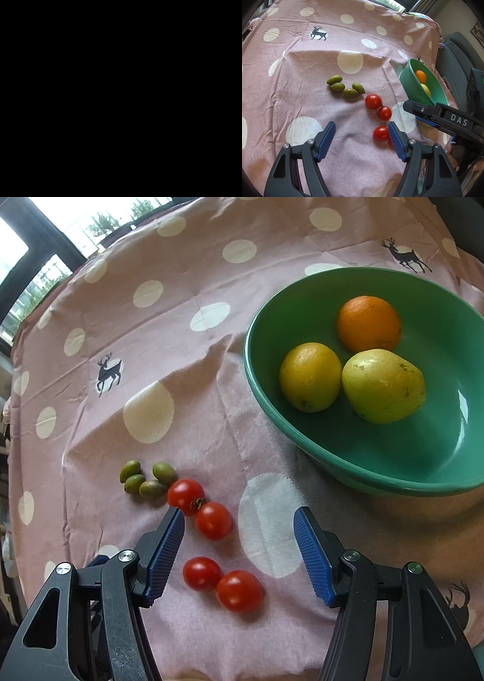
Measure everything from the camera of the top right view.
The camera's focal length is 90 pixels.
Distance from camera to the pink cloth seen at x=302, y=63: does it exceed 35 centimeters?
no
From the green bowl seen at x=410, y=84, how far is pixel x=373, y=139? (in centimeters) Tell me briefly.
The green bowl seen at x=410, y=84 and pixel x=373, y=139 sit about 15.2 centimeters from each other.
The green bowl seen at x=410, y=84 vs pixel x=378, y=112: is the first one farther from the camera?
yes
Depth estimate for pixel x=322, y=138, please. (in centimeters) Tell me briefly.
From the viewpoint of this photo, pixel x=322, y=138 is 7.8 centimeters away.
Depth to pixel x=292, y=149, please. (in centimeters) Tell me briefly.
The distance between the lens and pixel x=292, y=149 is 5.8 centimeters.
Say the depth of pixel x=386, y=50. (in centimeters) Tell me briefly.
Looking through the camera, pixel x=386, y=50 is about 34.6 centimeters away.
